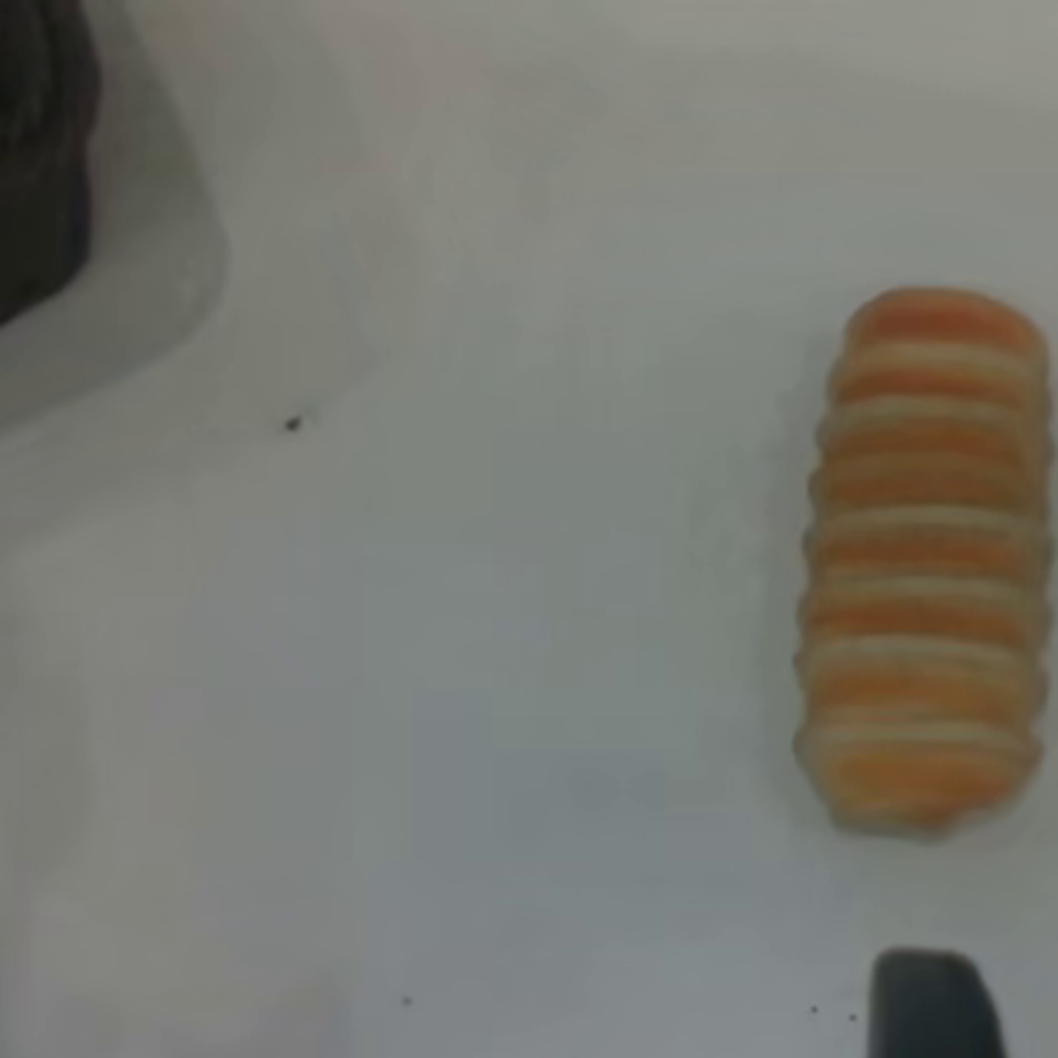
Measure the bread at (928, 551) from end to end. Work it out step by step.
Real size ≈ 14.2 cm
Opposite edges: (910, 831), (945, 291)
Size in pixels = √((945 - 910)² + (831 - 291)²) = 541 px
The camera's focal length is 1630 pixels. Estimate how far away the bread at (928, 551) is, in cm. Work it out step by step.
Depth = focal length · real size / size in pixels = 1630 · 14.2 / 541 = 42.8 cm
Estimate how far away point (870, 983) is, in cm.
41.4
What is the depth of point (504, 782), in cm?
44.1
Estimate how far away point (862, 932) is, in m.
0.419
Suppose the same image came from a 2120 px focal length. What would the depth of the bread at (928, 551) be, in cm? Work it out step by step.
Depth = focal length · real size / size in pixels = 2120 · 14.2 / 541 = 55.6 cm
